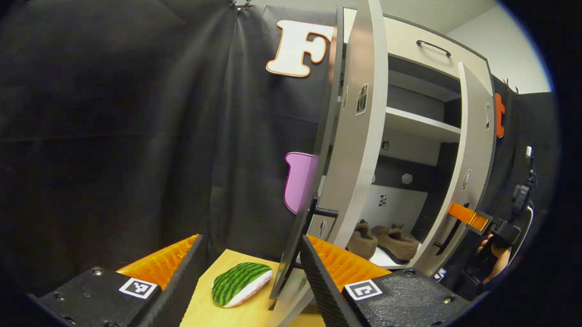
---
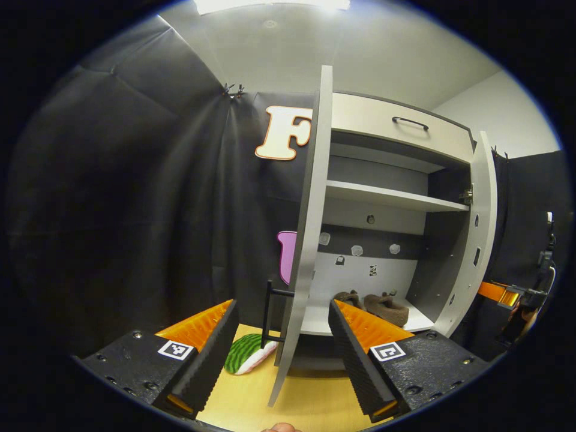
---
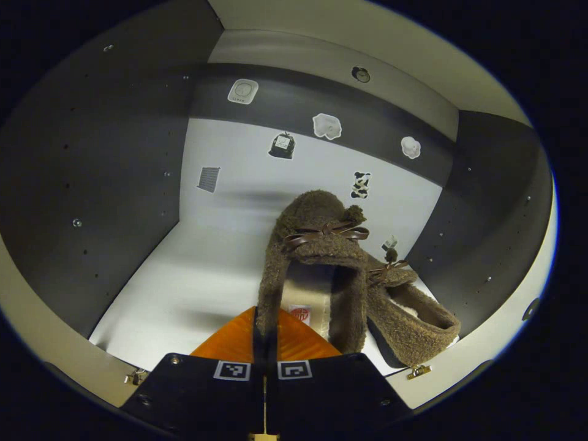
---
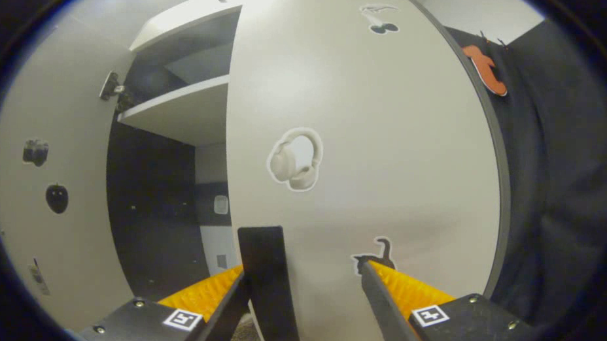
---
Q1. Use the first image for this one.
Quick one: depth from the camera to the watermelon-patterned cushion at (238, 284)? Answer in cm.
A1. About 53.5 centimetres from the camera.

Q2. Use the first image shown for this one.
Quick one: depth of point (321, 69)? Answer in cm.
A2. Roughly 72.2 centimetres from the viewpoint.

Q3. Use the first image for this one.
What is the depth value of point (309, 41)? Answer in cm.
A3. It's about 70.0 centimetres away.

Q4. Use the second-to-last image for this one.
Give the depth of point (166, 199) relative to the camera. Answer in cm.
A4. 23.3 centimetres or so.

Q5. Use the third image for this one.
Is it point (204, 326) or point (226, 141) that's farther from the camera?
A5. It's point (226, 141).

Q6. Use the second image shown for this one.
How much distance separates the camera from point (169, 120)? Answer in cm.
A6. I'd estimate 40.4 centimetres.

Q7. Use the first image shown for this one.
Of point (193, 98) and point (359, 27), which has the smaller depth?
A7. Closer: point (359, 27)

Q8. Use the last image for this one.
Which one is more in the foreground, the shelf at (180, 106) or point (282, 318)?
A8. Going with point (282, 318).

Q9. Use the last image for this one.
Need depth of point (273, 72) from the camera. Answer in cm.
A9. Approximately 17.2 centimetres.

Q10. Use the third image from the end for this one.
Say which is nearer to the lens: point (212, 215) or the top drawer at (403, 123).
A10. The top drawer at (403, 123), by the look of it.

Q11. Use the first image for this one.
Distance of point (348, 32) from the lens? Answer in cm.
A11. It's about 37.9 centimetres away.

